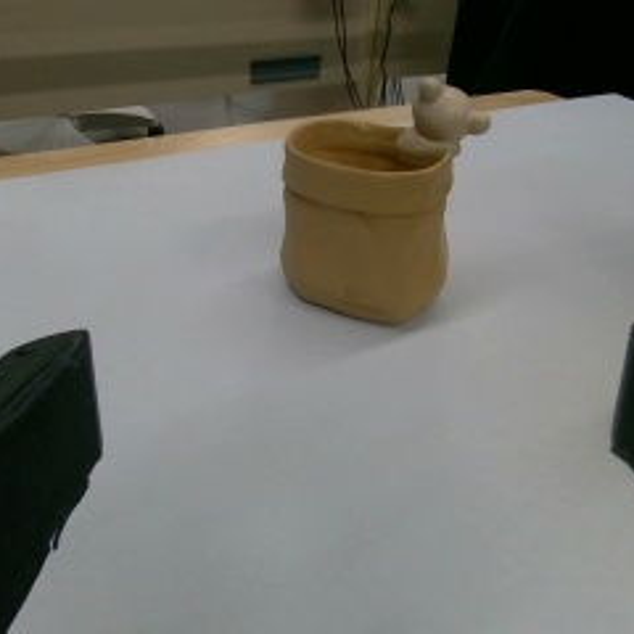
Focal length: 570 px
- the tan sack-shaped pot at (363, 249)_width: 71 mm.
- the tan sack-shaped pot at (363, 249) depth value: 255 mm.
